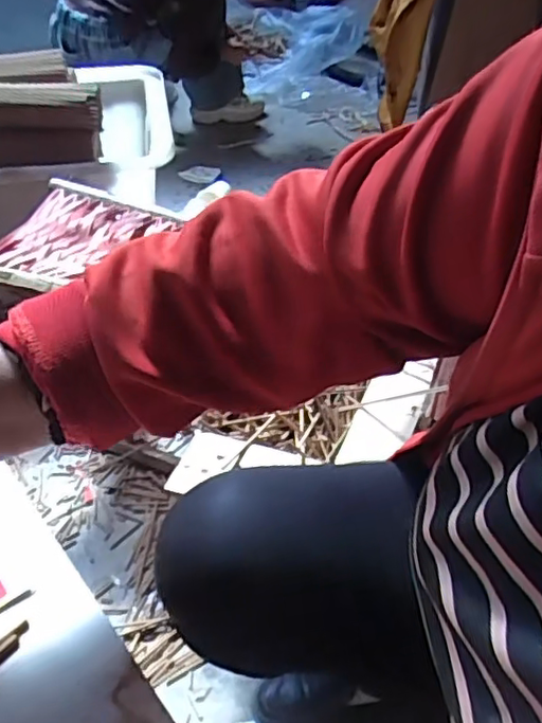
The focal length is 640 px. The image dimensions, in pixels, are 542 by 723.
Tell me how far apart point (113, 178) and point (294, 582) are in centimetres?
79.8

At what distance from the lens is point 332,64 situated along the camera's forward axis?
198.1 cm

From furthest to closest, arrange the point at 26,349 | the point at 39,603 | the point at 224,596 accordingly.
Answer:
the point at 224,596 → the point at 39,603 → the point at 26,349

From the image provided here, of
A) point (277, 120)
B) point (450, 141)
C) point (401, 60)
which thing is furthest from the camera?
point (277, 120)

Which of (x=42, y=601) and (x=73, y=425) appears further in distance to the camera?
(x=42, y=601)

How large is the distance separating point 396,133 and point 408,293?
80mm

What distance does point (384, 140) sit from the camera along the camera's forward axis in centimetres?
29.6

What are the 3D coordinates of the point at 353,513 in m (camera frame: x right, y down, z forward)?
(0.062, 0.114, 0.479)

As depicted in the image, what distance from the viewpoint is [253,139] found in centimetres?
173.6

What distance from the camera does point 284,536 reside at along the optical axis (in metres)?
0.473

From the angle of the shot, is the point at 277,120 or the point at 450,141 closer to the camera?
the point at 450,141

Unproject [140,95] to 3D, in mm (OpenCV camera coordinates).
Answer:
(-270, -554, 1362)

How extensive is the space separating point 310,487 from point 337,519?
1.37 inches

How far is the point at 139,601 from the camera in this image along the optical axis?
861mm

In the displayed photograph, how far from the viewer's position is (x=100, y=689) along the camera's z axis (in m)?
0.373

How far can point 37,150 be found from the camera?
1048 mm

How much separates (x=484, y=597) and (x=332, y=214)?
0.579 feet

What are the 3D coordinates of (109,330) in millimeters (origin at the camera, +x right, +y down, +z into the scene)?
(-83, -16, 338)

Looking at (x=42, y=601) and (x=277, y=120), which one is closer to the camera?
(x=42, y=601)

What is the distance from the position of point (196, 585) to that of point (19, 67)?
3.187ft

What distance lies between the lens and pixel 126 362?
1.100 feet

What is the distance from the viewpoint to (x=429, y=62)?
5.310 ft

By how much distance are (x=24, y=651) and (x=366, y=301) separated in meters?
0.288
